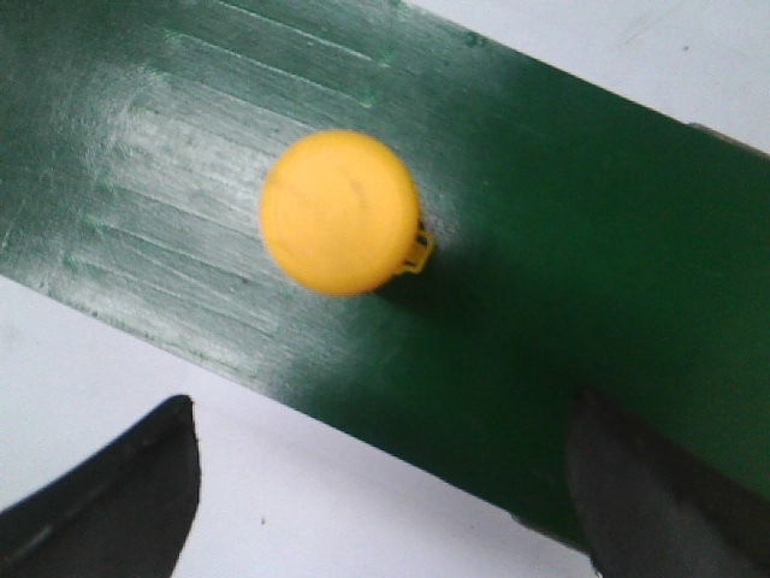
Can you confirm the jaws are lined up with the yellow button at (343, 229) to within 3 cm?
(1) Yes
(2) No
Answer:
(2)
